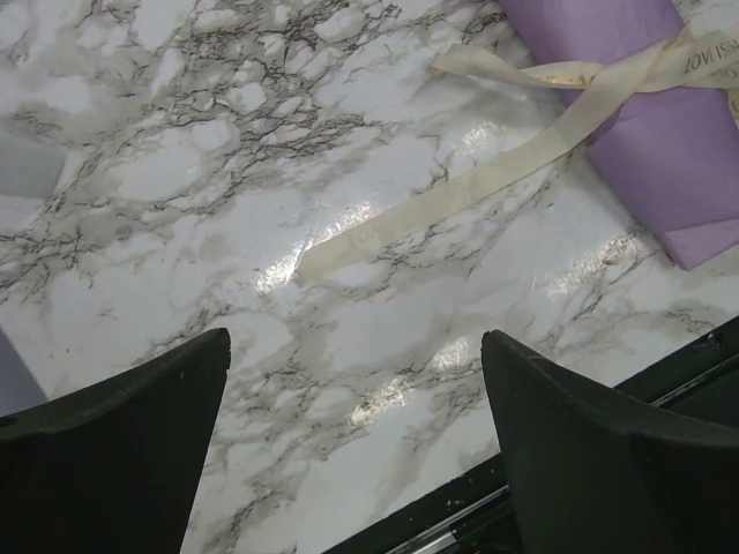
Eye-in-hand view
(1) From the camera's view, is the gripper positioned to the right of the lilac paper seen at (665, 155)? Write 1 for yes and 0 for no.
Solution: 0
(2) Assuming the camera doesn't move, which way should the cream ribbon seen at (676, 62) be pushed sideways so it sits in the horizontal centre of the image?
Solution: left
